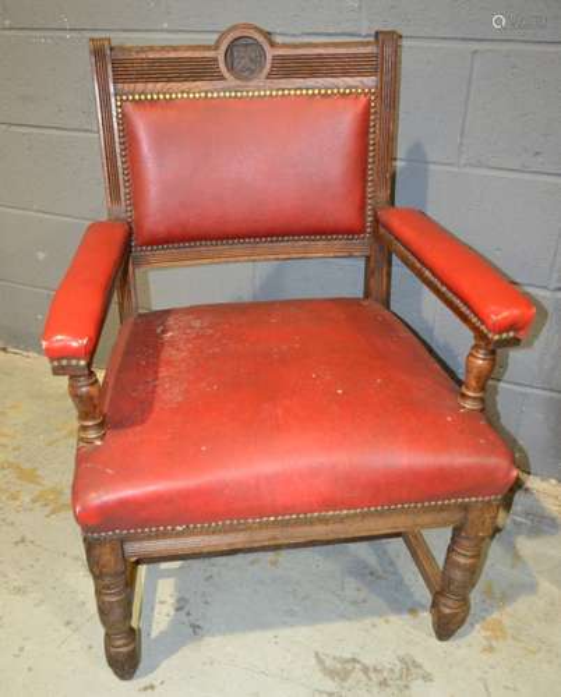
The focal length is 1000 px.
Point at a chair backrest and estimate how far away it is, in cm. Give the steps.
Location: (247, 145)
Edges: (102, 148), (392, 142)
Size in pixels = √((392 − 102)² + (148 − 142)²) = 290 px
Actual size ≈ 52.9 cm
Distance = focal length × actual size / size in pixels = 1000 × 52.9 / 290 = 182.4 cm
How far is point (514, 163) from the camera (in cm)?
196.6
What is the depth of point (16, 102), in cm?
229.3
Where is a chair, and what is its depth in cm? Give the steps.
Location: (272, 365)
Edges: (222, 36), (440, 639)
Size in pixels = √((440 − 222)² + (639 − 36)²) = 641 px
Actual size ≈ 106.8 cm
Distance = focal length × actual size / size in pixels = 1000 × 106.8 / 641 = 166.6 cm
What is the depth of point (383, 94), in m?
1.82
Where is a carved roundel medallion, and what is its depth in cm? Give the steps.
Location: (244, 53)
Edges: (242, 25), (247, 80)
Size in pixels = √((247 − 242)² + (80 − 25)²) = 55 px
Actual size ≈ 9.9 cm
Distance = focal length × actual size / size in pixels = 1000 × 9.9 / 55 = 180.0 cm
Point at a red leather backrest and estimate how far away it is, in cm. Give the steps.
Location: (246, 166)
Edges: (129, 172), (366, 161)
Size in pixels = √((366 − 129)² + (172 − 161)²) = 237 px
Actual size ≈ 43.4 cm
Distance = focal length × actual size / size in pixels = 1000 × 43.4 / 237 = 183.1 cm
